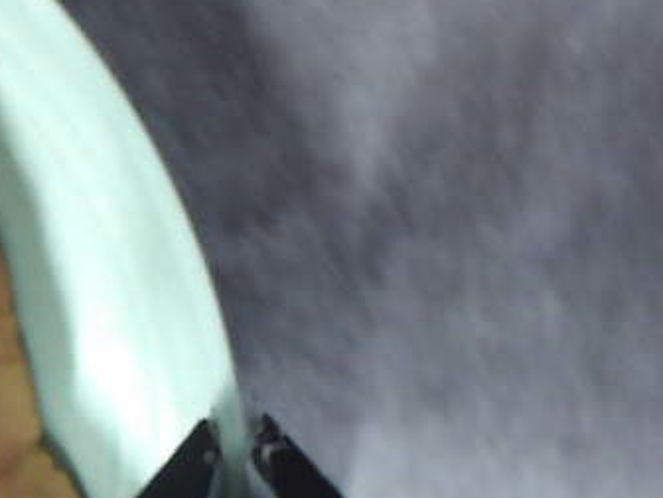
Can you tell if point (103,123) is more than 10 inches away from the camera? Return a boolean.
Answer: false
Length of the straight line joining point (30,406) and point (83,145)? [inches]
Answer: 1.8
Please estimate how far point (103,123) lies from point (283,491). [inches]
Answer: 2.5
